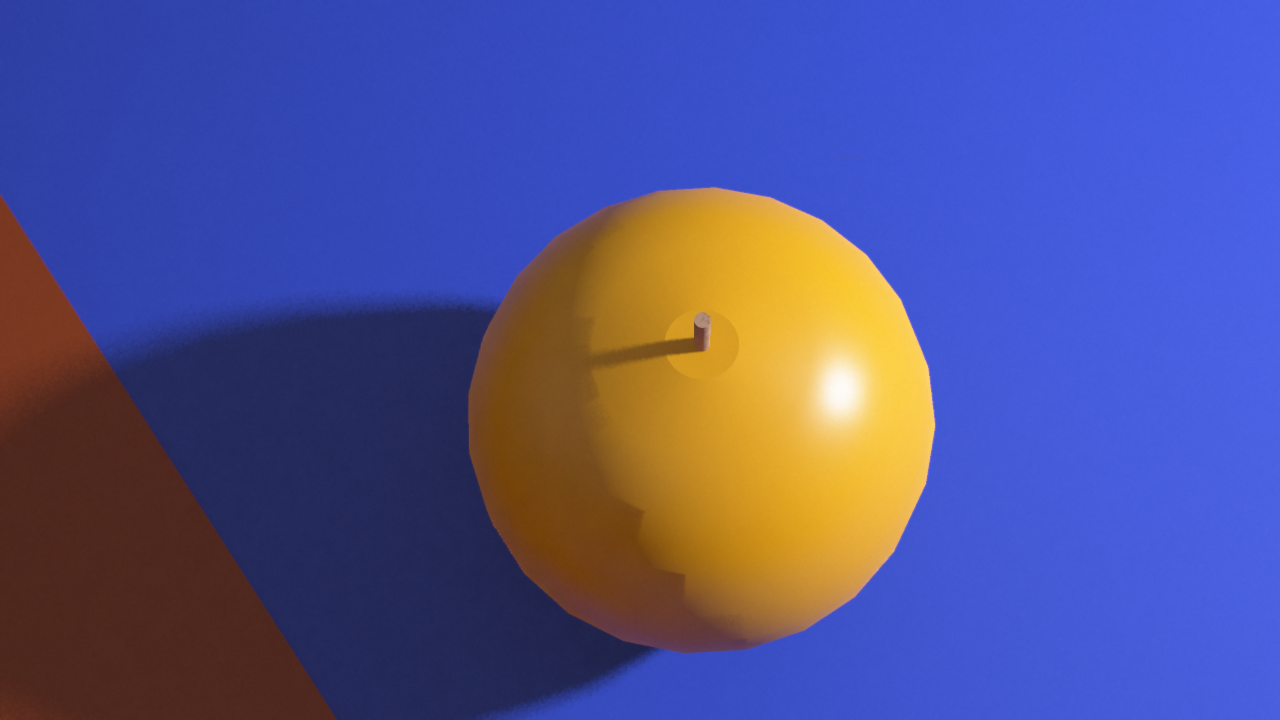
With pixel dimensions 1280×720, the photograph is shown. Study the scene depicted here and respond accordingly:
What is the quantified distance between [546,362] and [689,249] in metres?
0.029

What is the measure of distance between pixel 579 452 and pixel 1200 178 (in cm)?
16.2

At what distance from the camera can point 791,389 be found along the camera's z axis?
0.265m

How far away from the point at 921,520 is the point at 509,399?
0.317 ft

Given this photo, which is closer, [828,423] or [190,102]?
[828,423]

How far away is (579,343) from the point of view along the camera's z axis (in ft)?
0.886

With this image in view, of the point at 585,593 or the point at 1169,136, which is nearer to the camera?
the point at 585,593

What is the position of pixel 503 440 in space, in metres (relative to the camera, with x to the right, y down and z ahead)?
(-0.022, 0.013, 0.278)

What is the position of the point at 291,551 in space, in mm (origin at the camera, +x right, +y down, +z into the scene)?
(-67, 37, 333)

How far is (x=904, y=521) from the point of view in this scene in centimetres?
28.6

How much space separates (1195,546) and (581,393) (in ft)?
0.439

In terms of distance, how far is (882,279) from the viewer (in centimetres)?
29.1

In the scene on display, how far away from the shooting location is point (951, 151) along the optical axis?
359 mm

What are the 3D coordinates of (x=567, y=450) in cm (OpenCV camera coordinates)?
(-1.1, 1.4, 26.8)

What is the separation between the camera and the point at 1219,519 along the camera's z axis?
0.330m

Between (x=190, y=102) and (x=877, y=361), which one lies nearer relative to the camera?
(x=877, y=361)

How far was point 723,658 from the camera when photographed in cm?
32.3

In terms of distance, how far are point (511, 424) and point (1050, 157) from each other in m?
0.144

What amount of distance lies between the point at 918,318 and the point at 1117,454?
47 mm

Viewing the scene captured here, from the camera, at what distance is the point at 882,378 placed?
27.4 cm

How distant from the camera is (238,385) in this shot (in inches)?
13.57
